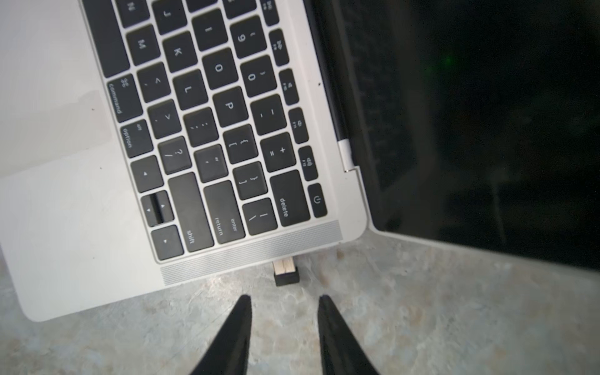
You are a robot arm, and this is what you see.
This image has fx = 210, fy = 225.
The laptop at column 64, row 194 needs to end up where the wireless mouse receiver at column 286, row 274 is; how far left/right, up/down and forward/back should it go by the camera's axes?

129 mm right / 44 mm down / 2 mm forward

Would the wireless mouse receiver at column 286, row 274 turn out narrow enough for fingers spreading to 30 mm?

Yep

